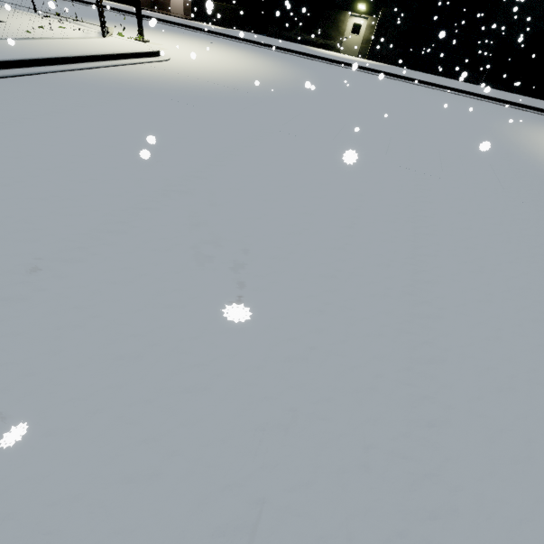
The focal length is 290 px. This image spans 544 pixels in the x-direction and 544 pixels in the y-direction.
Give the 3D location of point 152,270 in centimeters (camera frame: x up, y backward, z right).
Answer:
(2, -314, -132)

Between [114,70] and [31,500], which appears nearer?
[31,500]

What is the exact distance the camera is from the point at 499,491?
2.10 m

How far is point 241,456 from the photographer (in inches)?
77.8

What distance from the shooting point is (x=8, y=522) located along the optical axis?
5.07ft

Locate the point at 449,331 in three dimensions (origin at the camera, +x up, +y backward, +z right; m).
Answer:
(-0.66, -3.21, 1.95)

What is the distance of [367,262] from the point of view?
3901 mm

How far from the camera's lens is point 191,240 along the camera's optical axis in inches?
143

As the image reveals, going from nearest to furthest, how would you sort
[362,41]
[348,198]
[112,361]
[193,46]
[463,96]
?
[112,361]
[348,198]
[193,46]
[463,96]
[362,41]

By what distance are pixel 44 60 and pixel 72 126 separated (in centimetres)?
476

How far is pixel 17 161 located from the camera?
14.3 feet

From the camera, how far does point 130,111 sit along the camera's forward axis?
6.79m

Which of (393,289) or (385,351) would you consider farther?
(393,289)

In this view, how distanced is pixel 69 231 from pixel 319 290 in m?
3.04

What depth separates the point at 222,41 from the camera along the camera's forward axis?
19.6 m

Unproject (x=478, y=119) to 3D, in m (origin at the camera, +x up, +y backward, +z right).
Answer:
(6.78, -13.21, 9.19)

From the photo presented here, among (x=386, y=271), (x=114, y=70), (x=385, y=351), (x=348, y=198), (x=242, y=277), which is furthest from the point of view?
(x=114, y=70)

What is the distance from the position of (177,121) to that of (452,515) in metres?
7.91

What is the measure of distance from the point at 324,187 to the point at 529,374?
3958mm

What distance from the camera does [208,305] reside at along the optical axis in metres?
2.91

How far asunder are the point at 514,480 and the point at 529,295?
8.88 feet

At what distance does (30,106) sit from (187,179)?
4.38 meters
